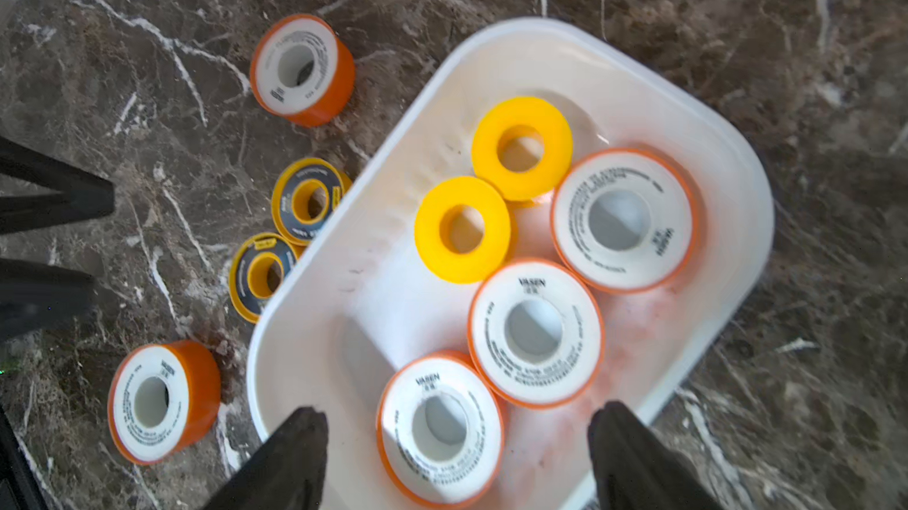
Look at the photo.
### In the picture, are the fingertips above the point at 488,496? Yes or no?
Yes.

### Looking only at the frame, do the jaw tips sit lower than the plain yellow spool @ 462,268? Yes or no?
Yes.

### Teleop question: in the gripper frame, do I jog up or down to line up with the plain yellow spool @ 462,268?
The gripper should go down.

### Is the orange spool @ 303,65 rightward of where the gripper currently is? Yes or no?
No

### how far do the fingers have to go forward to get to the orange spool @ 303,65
24.3 cm along the approach axis.

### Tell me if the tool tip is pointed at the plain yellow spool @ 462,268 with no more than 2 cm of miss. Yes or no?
No

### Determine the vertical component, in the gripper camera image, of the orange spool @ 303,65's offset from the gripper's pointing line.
Just 4.2 cm up.

